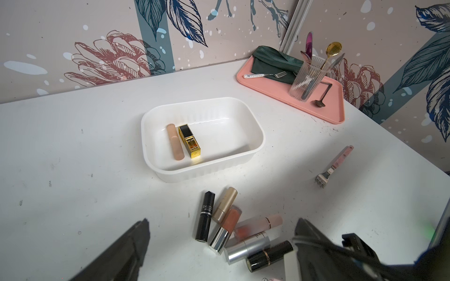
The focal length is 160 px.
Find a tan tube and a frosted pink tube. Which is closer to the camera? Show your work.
Tan tube: pixel (177, 149), depth ≈ 34.2 cm
Frosted pink tube: pixel (268, 223), depth ≈ 28.4 cm
Compare the depths: 28.4 < 34.2
Closer to the camera: frosted pink tube
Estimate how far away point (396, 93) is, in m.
0.54
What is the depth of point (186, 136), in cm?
35.7
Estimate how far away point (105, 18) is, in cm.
40.8
